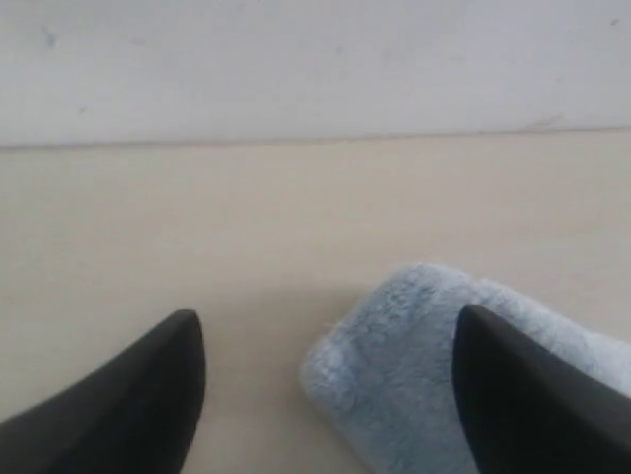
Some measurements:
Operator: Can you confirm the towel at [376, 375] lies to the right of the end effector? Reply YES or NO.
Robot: YES
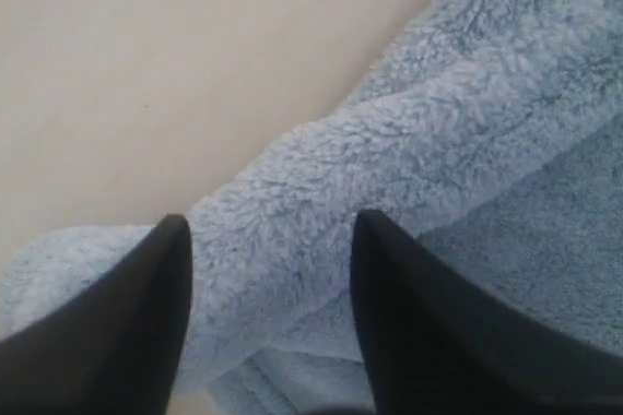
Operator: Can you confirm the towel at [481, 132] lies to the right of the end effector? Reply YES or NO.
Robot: YES
